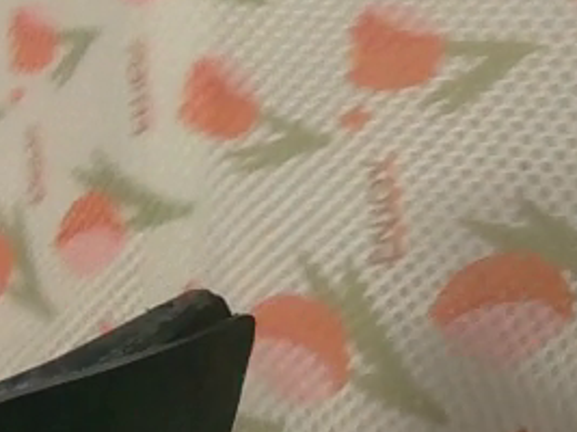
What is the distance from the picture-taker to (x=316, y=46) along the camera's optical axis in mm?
204

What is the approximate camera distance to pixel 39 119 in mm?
269

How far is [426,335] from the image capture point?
181mm

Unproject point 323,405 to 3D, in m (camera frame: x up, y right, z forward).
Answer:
(-0.038, 0.008, 0.195)

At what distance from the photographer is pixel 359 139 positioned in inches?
7.68

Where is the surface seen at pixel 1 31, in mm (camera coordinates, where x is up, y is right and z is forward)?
(51, -76, 281)

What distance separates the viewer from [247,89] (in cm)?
21.5

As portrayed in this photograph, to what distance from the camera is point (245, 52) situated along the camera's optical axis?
0.707 ft

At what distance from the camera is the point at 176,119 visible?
0.229 metres

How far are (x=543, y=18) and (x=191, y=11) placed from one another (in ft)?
0.296

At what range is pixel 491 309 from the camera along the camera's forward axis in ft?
0.563

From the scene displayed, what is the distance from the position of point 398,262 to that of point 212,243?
5.0cm

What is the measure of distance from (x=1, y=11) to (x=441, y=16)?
14.5 cm

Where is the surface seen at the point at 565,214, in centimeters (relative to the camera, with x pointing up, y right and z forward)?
(0.0, 4.9, 16.2)

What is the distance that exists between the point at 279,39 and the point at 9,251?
0.105m

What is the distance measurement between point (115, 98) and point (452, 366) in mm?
115

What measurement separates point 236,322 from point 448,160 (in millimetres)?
54

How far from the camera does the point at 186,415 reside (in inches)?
5.24
